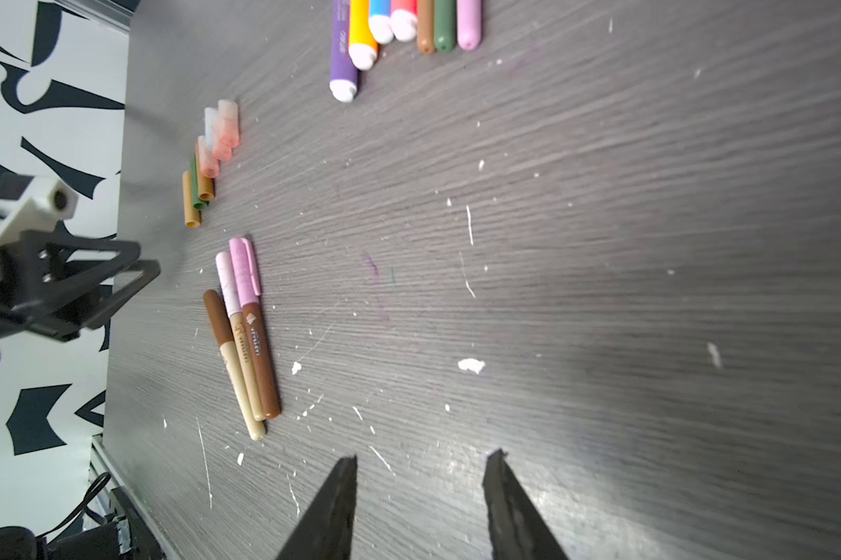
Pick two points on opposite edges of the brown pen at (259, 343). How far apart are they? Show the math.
Physical size ≈ 13.5 cm
Opposite edges: (239, 237), (273, 417)
Size in pixels = √((273 − 239)² + (417 − 237)²) = 183 px
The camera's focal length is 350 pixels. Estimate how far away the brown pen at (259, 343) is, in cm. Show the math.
Distance = focal length × physical size ÷ size in pixels = 350 × 13.5 ÷ 183 = 25.8 cm
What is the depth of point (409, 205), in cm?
18.0
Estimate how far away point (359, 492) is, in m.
0.189
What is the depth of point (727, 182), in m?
0.102
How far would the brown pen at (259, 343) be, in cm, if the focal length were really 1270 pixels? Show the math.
Distance = focal length × physical size ÷ size in pixels = 1270 × 13.5 ÷ 183 = 93.7 cm
